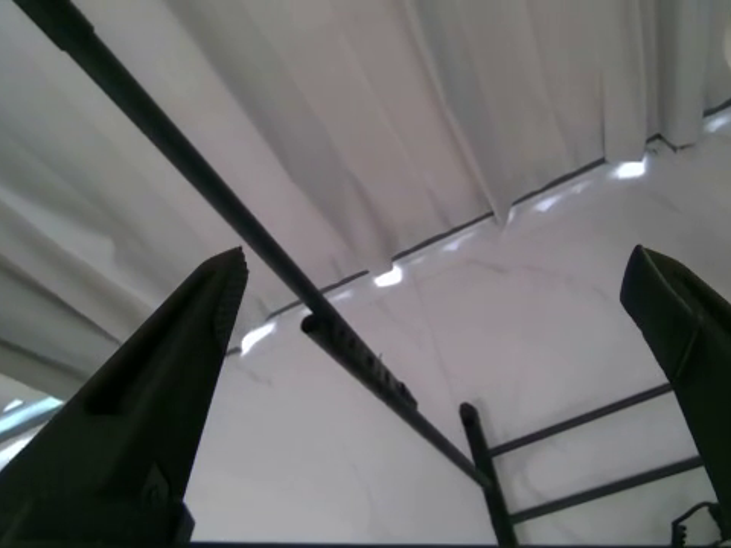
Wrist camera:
Between pixel (268, 399) and pixel (311, 468), what's the distance (metres)? Number only.
0.270
Estimate the camera's range to pixel (271, 64). Measure in metres. Number only.
1.074
Compute the depth of pixel (12, 49) in camera coordinates. Measure in metres. Number only.
0.937
Find how much deeper pixel (370, 306) is than pixel (637, 449) in this image. Measure in metres. Number only.
0.531
the depth at pixel (268, 399) (metres)? Number only.
1.468
